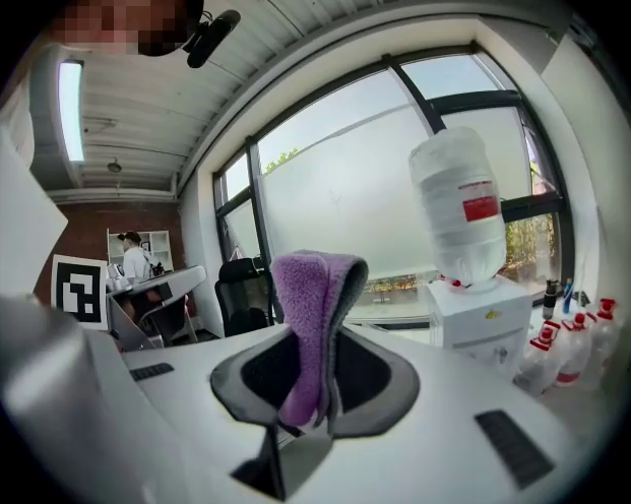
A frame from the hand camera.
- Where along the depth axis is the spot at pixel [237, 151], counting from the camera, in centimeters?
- 167 cm
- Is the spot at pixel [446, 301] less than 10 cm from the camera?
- no
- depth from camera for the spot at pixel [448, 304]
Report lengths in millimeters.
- 344 mm
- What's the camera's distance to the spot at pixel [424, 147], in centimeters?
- 32 cm
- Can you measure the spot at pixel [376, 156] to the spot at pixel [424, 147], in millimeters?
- 732 mm
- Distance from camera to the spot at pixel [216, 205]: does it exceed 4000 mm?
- no
